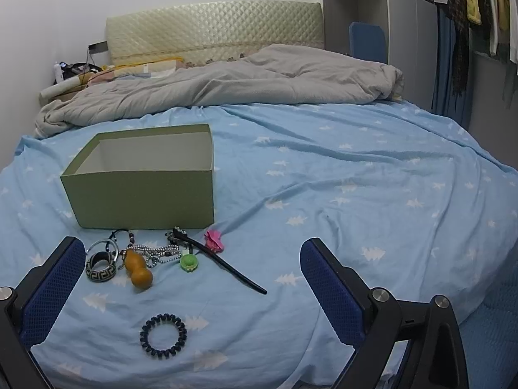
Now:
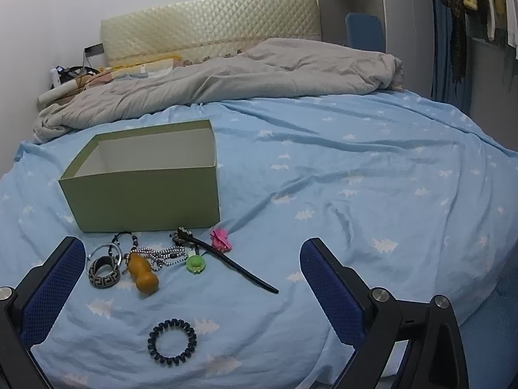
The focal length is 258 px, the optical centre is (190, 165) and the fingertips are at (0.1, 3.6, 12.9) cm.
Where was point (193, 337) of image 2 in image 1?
[183, 332]
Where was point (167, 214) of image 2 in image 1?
[163, 213]
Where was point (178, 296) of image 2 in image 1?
[170, 292]
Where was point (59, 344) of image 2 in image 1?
[54, 335]
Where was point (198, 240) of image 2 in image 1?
[192, 240]
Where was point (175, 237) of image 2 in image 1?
[171, 236]
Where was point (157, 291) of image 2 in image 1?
[151, 286]
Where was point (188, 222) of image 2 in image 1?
[183, 222]
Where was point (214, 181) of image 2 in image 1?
[210, 184]
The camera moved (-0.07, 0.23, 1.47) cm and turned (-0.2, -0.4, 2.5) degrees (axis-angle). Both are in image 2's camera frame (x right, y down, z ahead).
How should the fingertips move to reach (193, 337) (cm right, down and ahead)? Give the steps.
Same point in image 1: (183, 332)
Lens distortion: too large to triangulate
Depth ≈ 22.9 cm
Right of the camera ≈ 0.3 cm
Down from the camera ≈ 18.3 cm
Offset = (right, down, depth) - fingertips = (0.3, 18.3, 22.9) - (0.1, 3.6, 12.9) = (0.2, 14.7, 10.0) cm
Between the fingers? no
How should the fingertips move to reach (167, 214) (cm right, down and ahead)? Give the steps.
Same point in image 1: (163, 213)
Lens distortion: small
Without the rotation = (163, 213) rotated by (0.2, 0.4, -2.5) degrees = (167, 213)
Parallax in y = 213 - 214 = -1 px, too small to triangulate
Depth ≈ 38.0 cm
Right of the camera = (x - centre x) × depth / focal length = (167 - 190) × 38.0 / 258 = -3.4 cm
Down from the camera = (y - centre y) × depth / focal length = (214 - 165) × 38.0 / 258 = 7.2 cm
Offset = (right, down, depth) - fingertips = (-3.4, 7.2, 38.0) - (0.1, 3.6, 12.9) = (-3.5, 3.6, 25.1) cm
Between the fingers? no
